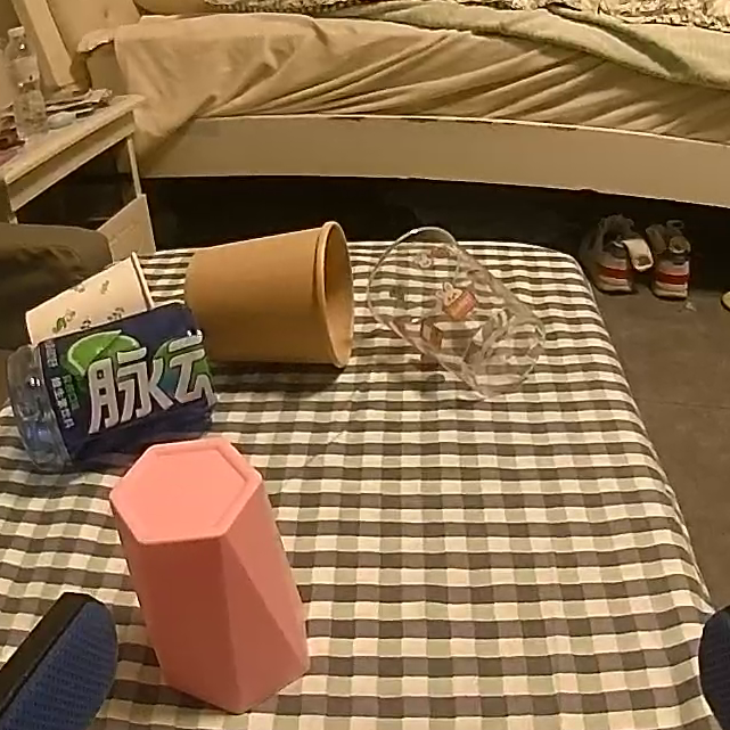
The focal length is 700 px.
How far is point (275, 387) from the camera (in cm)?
42.3
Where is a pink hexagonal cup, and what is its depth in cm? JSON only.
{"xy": [193, 511], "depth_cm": 21.6}
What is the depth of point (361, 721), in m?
0.254
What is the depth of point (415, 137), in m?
1.376
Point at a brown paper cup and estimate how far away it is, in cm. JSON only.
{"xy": [275, 301], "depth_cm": 39.0}
